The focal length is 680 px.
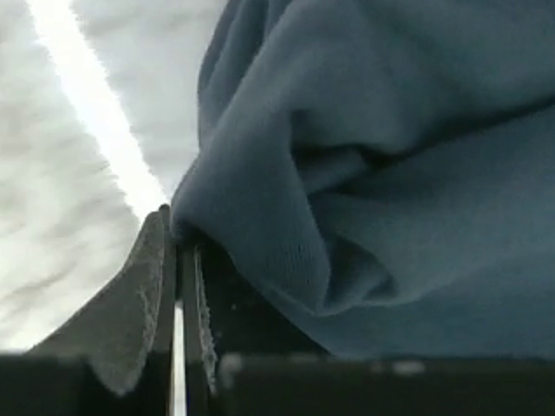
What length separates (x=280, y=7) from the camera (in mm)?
166

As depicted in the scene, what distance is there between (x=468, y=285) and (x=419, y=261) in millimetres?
37

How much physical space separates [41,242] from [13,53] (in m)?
0.07

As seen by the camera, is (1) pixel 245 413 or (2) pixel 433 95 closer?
(1) pixel 245 413

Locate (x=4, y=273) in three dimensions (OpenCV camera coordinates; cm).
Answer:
(-9.5, 2.3, 23.0)

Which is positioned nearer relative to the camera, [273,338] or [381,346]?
[273,338]

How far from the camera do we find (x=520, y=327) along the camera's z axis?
0.22m

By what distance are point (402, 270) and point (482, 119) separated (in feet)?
0.13

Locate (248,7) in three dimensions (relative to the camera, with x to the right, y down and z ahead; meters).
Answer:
(-0.007, -0.052, 0.173)

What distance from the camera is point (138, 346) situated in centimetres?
8.0

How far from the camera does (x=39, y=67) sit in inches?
7.63

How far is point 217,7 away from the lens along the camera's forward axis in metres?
0.19

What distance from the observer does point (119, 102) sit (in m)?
0.20

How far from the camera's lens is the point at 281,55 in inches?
5.96

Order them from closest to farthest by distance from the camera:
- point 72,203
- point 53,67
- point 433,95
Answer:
1. point 433,95
2. point 53,67
3. point 72,203

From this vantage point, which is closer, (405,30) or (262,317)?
(262,317)

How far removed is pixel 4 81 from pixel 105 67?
3.2cm

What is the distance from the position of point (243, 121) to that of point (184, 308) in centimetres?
5.8

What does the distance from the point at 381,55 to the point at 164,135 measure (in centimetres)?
7.7

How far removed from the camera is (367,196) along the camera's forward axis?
168 millimetres

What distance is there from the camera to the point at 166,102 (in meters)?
0.20

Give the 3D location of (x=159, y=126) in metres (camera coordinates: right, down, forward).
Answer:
(-0.036, -0.025, 0.203)

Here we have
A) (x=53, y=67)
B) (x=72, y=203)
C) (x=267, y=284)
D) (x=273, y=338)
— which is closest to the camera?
(x=273, y=338)
